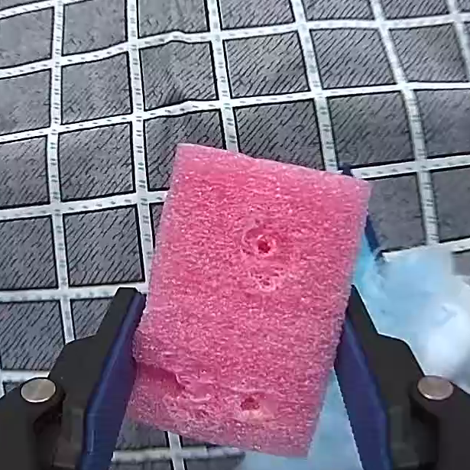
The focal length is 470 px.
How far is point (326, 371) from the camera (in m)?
0.100
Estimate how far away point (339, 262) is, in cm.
10.4
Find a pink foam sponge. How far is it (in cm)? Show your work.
Position in the image: (249, 303)
Edges: (148, 283), (342, 322)
Size in the image = sqrt((342 - 148)^2 + (322 - 283)^2) = 198 px
Actual size: about 4.5 cm
Depth = focal length * actual size / size in the image = 470 * 4.5 / 198 = 10.7 cm
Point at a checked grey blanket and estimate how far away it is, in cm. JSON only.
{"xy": [92, 87], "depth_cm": 26.3}
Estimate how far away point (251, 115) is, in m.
0.254
